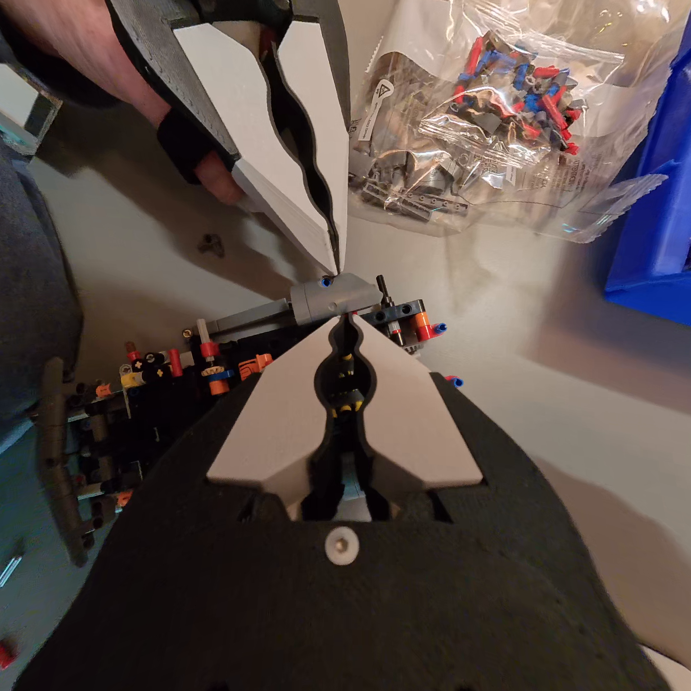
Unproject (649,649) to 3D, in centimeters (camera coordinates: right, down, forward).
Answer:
(17.9, 17.9, 17.1)

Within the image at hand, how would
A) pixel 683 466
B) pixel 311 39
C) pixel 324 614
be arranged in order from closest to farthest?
pixel 324 614, pixel 311 39, pixel 683 466

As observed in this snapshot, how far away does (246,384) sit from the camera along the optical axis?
3.52 inches

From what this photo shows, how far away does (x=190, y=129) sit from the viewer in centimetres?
12.9

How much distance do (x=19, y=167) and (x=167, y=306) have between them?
14.8 centimetres

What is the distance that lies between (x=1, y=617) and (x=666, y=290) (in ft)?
1.448

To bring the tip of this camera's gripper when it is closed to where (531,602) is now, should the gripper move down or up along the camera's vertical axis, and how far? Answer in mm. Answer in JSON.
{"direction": "down", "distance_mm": 53}

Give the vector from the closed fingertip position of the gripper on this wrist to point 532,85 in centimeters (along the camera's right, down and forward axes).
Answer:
(11.8, -15.0, 3.2)

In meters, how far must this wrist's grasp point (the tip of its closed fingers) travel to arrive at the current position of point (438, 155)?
0.126

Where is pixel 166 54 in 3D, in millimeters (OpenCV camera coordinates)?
(-61, -99, 98)

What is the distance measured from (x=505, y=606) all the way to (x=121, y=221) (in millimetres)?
275

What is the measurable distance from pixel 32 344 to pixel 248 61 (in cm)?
19.0

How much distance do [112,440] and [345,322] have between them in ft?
0.485

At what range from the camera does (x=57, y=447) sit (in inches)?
6.33

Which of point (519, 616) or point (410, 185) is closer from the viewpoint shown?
point (519, 616)

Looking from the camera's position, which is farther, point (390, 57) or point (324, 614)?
point (390, 57)

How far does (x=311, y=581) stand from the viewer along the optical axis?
0.045 metres

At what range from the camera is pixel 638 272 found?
0.481 ft

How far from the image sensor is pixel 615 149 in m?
0.173

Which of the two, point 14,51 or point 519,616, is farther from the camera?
point 14,51

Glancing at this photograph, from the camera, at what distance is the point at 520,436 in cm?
18.7

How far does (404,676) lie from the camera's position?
3.7 cm

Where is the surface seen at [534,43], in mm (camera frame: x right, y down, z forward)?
(121, -194, 186)

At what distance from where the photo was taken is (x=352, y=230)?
0.200 metres

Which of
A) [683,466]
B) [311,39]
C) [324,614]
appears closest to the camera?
[324,614]

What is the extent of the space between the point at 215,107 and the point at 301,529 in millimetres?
139

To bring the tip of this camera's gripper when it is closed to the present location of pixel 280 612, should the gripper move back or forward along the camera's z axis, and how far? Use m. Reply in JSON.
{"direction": "back", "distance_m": 0.110}
